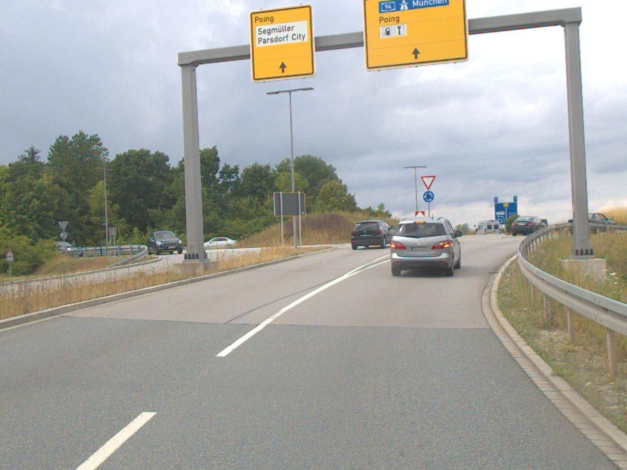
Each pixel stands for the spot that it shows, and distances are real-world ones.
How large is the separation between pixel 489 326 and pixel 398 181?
2918 cm

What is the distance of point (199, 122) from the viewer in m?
24.7

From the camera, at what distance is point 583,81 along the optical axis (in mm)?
22095

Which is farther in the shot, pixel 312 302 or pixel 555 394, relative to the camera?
pixel 312 302

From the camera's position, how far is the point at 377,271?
24.4 meters

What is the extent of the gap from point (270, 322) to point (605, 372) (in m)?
5.82

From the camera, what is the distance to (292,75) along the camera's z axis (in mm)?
23476

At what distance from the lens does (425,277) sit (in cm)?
2139

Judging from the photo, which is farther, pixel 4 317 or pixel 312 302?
pixel 312 302

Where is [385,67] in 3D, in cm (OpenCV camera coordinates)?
(210, -470, 2290)

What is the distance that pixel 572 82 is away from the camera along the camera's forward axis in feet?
72.2

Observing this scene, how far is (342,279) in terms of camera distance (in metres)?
21.7

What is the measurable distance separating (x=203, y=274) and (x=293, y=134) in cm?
1959

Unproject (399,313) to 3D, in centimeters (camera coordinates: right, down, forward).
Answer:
(155, 134, 1397)

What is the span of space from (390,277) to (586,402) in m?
14.8

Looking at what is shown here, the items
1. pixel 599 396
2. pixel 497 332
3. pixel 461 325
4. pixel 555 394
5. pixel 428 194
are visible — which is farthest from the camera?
pixel 428 194

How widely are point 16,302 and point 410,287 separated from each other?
9.31 m

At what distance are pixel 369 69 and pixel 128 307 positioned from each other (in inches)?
454

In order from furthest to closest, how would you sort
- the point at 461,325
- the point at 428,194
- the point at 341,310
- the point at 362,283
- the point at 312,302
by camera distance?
1. the point at 428,194
2. the point at 362,283
3. the point at 312,302
4. the point at 341,310
5. the point at 461,325

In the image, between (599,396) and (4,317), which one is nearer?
(599,396)

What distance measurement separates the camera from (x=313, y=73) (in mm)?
23371

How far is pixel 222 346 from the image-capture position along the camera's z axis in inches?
409

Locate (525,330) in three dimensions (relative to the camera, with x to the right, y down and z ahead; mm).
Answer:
(3091, 1329, 11403)
